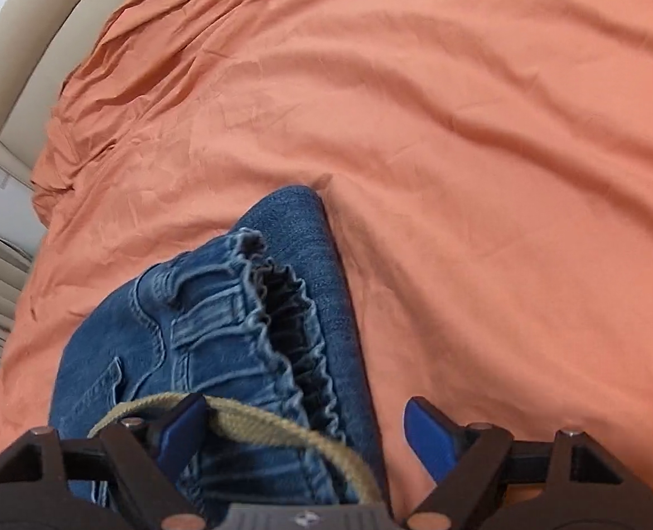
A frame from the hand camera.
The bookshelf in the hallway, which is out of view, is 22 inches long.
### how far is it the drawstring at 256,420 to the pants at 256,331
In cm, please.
roughly 3.4 centimetres

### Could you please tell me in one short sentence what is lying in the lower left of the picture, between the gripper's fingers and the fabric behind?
It is a folded pair of blue denim pants with an elastic waist.

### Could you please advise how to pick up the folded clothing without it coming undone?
Grip all of the folded layers together and lift slowly, keeping the cord from snagging.

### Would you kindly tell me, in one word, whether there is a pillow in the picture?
No

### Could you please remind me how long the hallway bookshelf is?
22 inches

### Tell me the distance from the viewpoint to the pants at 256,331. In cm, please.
roughly 14.4 centimetres

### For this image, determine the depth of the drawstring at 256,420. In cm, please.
roughly 12.2 centimetres

